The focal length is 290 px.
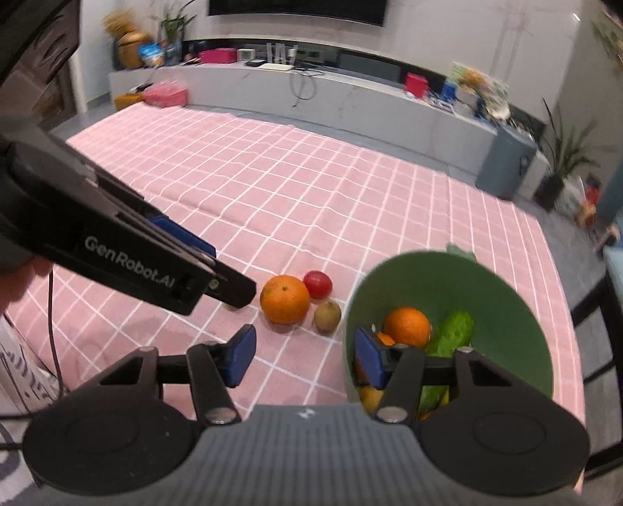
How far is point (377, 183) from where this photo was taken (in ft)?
1.573

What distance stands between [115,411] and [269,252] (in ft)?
0.975

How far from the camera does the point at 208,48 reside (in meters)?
1.705

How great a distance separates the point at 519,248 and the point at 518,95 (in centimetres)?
160.5

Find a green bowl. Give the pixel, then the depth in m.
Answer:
(506,311), 0.233 m

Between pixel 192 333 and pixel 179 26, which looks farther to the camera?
pixel 179 26

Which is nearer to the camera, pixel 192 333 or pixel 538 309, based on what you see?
pixel 192 333

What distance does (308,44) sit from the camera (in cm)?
151.6

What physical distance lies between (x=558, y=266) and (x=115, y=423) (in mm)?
1649

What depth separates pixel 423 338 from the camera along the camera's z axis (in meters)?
0.235

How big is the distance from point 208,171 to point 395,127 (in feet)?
4.601

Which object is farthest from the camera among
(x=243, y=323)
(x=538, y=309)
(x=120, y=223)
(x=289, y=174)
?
(x=289, y=174)

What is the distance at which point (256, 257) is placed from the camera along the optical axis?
1.096ft

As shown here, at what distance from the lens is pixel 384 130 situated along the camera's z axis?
5.082 ft

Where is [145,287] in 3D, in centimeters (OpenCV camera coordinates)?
(-5.8, 0.9, 9.2)

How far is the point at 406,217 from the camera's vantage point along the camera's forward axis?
421 millimetres

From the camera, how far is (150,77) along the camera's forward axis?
1.716m

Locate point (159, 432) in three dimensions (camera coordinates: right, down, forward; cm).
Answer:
(-2.9, 3.3, 4.5)
